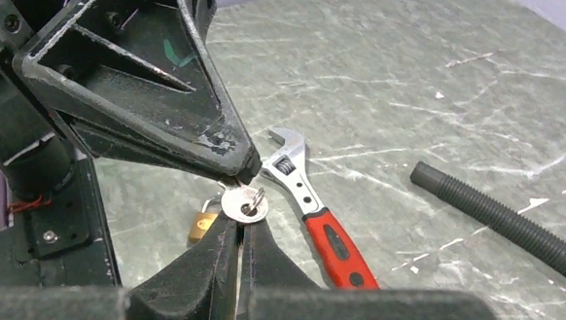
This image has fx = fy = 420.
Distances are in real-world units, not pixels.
Determine the distance from pixel (74, 101) to pixel (552, 136).
Approximately 54.1 cm
Determine the distance from pixel (88, 92) to pixel (126, 52).
Approximately 2.1 cm
Determine the distance from pixel (438, 142) to pixel (308, 230).
Approximately 20.3 cm
Note to self: check how much farther pixel (438, 142) is from the camera than pixel (126, 52).
Approximately 35.6 cm
is the camera less than 32 cm away from pixel (353, 208)
Return a boolean.
False
Compute the depth of pixel (552, 136) in camera coordinates.
Approximately 51.6 cm
Compute the depth difference, pixel (308, 230) minus pixel (74, 101).
Approximately 26.8 cm
